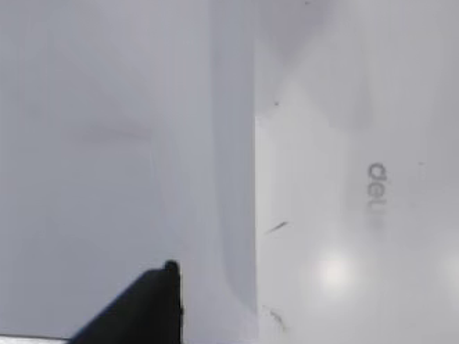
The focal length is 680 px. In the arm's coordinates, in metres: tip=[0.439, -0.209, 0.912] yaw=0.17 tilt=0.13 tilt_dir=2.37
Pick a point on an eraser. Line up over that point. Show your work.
Eraser: at (383, 168)
Going straight down, the gripper lands at: (334, 208)
Error right in the image ≈ 0.012 m
Error up in the image ≈ 0.010 m
Image right, in the arm's axes = (cos(yaw), sin(yaw)) = (cos(0.17), sin(0.17)) = (0.986, 0.169)
Image up, in the arm's axes = (-sin(yaw), cos(yaw)) = (-0.169, 0.986)
Move = error right · image right + error up · image up = 0.012 · (0.986, 0.169) + 0.010 · (-0.169, 0.986) = (0.010, 0.012) m
New position = tip + move = (0.439, -0.209) + (0.010, 0.012) = (0.449, -0.197) m
Distance to move = √(0.010² + 0.012²) = 0.016 m
Already lined up (within 0.02 m)? 0.016 < 0.02, so yes
